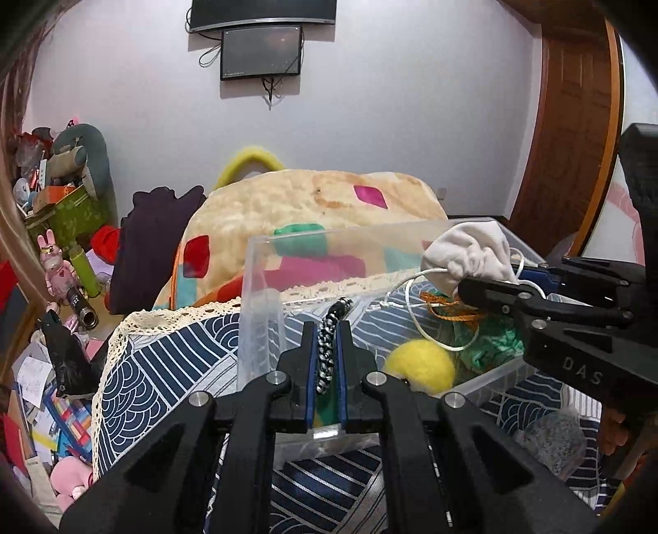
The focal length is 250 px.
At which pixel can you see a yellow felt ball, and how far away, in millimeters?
[419,363], 130 millimeters

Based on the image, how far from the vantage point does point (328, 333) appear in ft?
0.397

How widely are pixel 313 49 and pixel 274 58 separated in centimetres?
22.1

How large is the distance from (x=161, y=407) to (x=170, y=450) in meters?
0.145

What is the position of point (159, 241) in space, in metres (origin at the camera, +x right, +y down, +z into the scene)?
(-0.389, -0.055, 0.483)

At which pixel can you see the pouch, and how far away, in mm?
[468,250], 144 mm

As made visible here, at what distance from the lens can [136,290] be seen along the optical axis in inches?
17.07

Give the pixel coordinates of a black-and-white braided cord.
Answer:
(329, 349)

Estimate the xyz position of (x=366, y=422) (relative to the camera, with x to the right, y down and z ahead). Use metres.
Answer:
(0.011, 0.047, 0.064)

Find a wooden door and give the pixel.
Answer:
(576, 123)

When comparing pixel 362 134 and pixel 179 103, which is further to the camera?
pixel 362 134

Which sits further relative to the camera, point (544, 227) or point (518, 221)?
point (518, 221)

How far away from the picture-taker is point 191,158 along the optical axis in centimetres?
114.3

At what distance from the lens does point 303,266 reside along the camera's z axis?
8.76 inches

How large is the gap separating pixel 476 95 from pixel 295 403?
76.46 inches

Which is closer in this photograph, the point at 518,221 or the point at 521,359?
the point at 521,359

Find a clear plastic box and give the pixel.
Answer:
[263,288]

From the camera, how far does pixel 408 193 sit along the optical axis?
2.323 ft

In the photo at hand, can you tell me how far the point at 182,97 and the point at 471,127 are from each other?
180.9cm

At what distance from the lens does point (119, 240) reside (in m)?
0.502

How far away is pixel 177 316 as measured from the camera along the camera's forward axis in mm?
230

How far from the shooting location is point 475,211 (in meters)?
1.843
